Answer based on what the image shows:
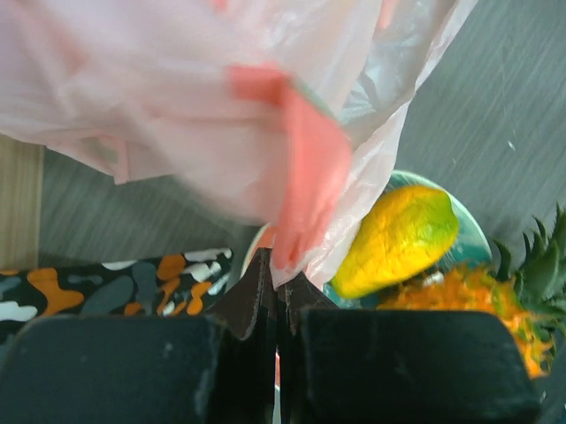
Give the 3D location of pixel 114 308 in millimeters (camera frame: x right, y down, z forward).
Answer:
(-141, 79, 288)

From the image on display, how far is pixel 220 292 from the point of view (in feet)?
0.986

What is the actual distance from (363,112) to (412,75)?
4.3 centimetres

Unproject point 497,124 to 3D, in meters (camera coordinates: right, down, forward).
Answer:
(0.188, -0.079, 0.303)

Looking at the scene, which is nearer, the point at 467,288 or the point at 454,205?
the point at 467,288

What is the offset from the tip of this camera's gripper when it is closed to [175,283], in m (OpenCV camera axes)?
(-0.069, 0.029, 0.082)

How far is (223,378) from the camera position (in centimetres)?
3.7

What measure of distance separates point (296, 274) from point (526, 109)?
0.306m

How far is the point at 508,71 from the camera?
0.298 m

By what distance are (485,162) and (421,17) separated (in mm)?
147

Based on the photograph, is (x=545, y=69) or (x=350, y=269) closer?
(x=350, y=269)

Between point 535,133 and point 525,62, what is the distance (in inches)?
2.46

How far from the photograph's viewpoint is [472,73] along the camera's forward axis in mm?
297

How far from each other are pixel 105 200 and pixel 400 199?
238 millimetres

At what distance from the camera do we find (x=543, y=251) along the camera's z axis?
0.251 m

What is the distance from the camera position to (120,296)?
0.291 metres

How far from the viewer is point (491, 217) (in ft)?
1.026

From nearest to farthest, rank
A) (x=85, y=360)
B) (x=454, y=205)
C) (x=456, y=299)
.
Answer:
(x=85, y=360), (x=456, y=299), (x=454, y=205)

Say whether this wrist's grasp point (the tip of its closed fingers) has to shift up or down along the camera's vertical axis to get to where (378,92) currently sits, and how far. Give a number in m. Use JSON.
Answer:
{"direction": "up", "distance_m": 0.096}

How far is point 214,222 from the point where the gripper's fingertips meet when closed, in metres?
0.160

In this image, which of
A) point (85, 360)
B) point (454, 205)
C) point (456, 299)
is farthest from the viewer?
point (454, 205)

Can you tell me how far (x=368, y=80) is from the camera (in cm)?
22.1

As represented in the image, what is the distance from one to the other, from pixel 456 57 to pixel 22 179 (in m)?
0.366

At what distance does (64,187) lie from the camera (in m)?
0.290

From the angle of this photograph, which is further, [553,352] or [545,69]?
[545,69]

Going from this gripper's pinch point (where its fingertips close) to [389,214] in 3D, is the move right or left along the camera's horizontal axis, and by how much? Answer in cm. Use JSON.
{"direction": "right", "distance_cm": 7.7}

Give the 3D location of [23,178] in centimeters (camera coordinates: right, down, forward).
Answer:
(-20.1, -2.7, 26.5)
